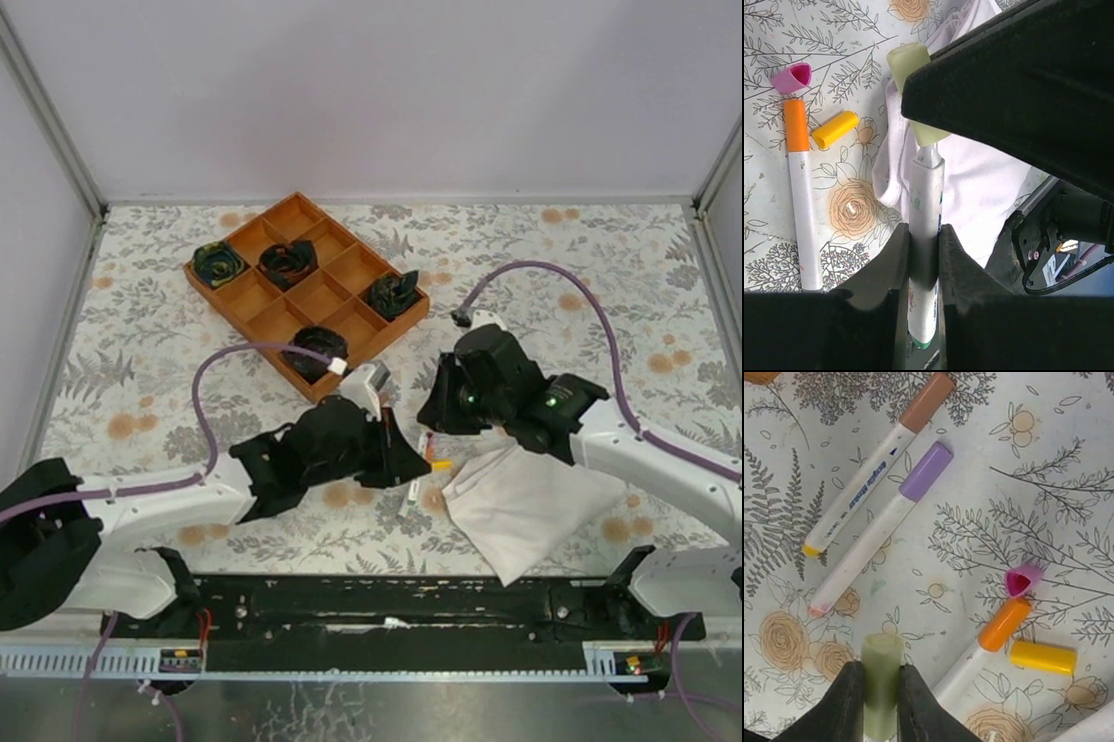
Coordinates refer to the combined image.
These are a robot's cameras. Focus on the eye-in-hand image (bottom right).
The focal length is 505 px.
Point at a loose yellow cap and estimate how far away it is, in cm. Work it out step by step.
Pixel: (1042, 657)
Edge pixels: (1010, 651), (1076, 663)
Size in pixels = sqrt((1076 - 1010)^2 + (663 - 651)^2) = 67 px
Real size: about 3.1 cm
Depth = focal length * real size / size in pixels = 505 * 3.1 / 67 = 23.4 cm
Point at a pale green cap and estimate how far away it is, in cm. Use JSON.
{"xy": [882, 661], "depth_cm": 14.0}
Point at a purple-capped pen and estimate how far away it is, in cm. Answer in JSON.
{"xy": [881, 521], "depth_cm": 26.6}
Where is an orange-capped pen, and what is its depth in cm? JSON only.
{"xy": [987, 641], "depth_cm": 25.3}
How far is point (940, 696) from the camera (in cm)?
27.1
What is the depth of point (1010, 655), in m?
0.250
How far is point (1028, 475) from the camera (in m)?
0.239
